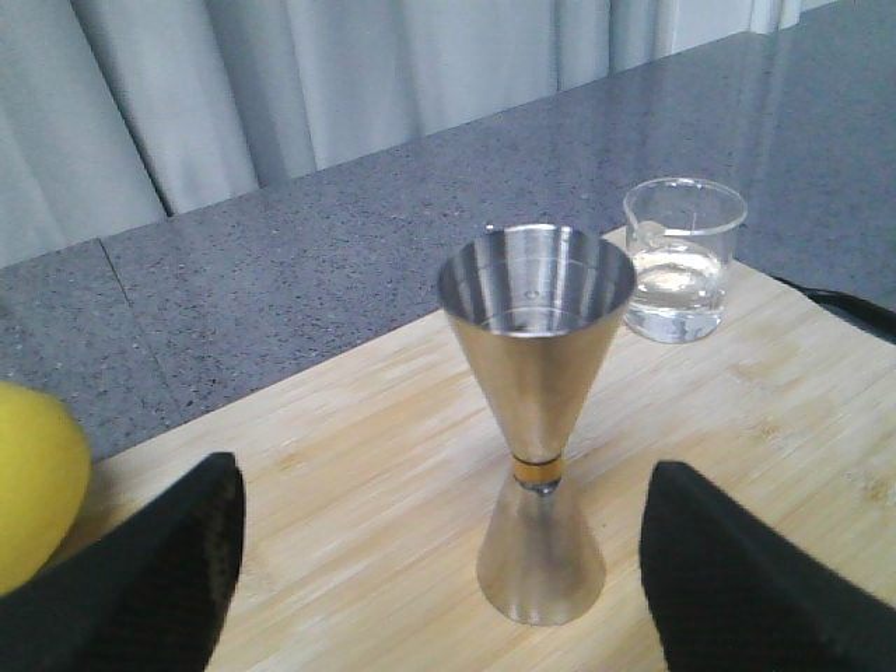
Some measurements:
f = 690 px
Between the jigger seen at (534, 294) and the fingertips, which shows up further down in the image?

the fingertips

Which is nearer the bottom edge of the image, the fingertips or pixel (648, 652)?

pixel (648, 652)

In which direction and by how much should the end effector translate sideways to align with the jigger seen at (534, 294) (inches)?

right: 0.9 inches

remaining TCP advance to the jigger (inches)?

2.8 inches

